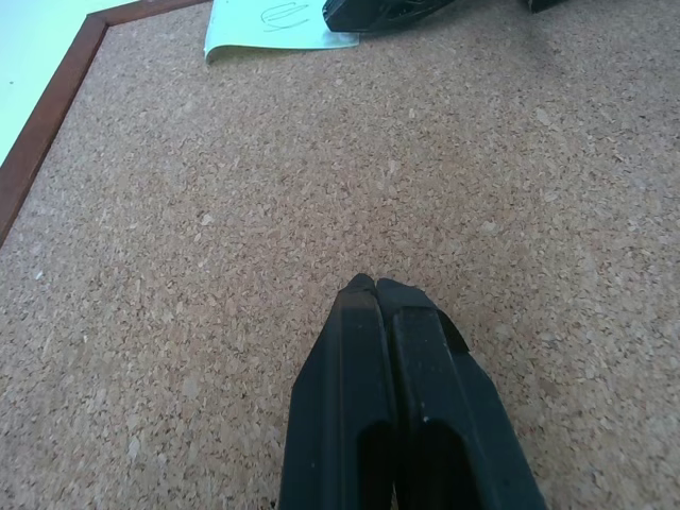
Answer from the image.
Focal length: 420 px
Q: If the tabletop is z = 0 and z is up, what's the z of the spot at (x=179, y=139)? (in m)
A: It's 0.000 m up.
